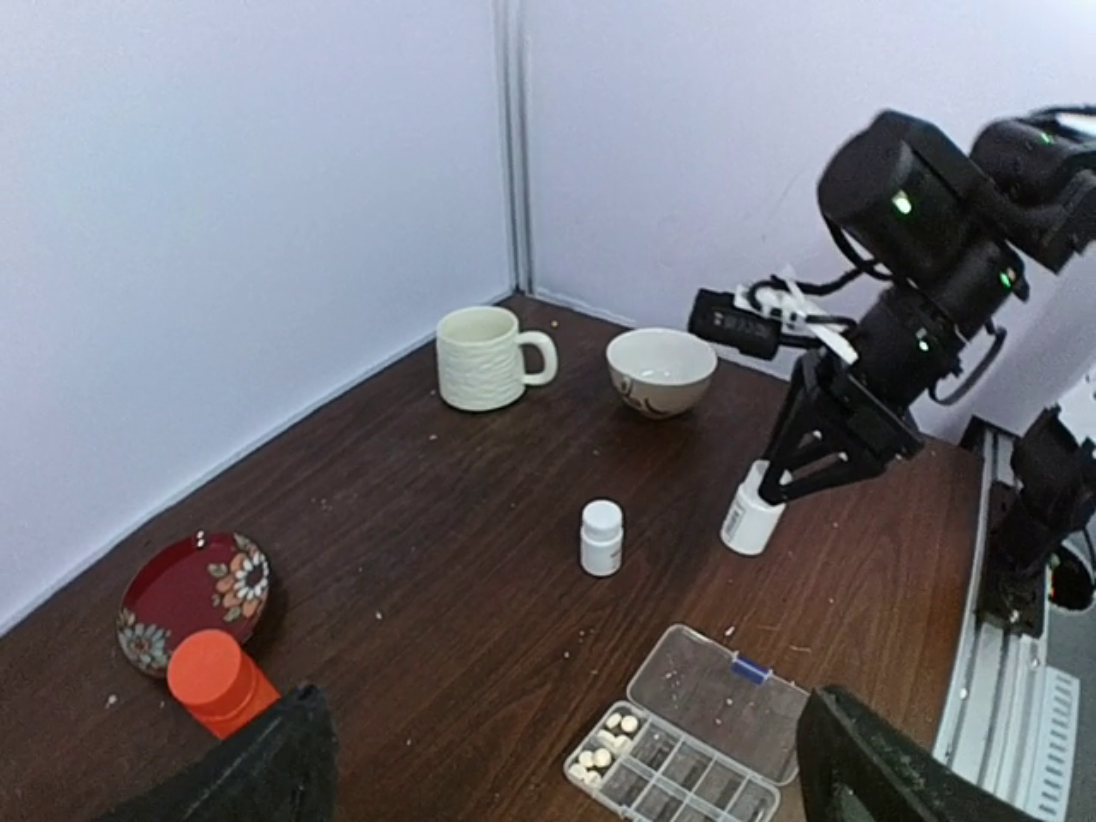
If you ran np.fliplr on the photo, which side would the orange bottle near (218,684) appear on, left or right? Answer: right
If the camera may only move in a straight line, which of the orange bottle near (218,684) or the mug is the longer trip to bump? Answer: the mug
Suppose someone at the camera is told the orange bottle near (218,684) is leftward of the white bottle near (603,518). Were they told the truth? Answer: yes
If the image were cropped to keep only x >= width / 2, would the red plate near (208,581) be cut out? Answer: yes
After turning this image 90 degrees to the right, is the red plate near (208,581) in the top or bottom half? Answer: top
